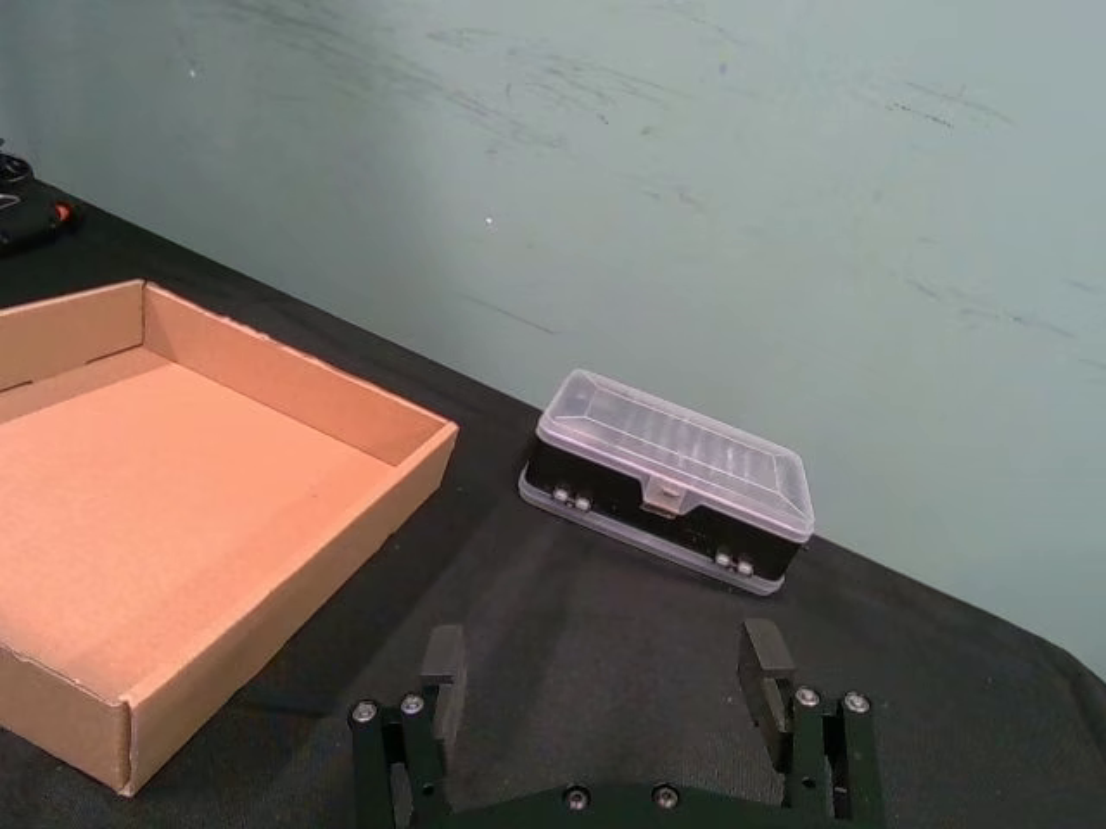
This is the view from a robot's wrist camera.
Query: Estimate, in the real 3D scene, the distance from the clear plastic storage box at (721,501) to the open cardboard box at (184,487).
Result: Roughly 25.7 centimetres.
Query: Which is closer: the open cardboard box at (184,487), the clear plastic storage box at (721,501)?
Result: It's the open cardboard box.
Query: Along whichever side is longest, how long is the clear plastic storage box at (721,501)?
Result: Estimated 15.1 centimetres.
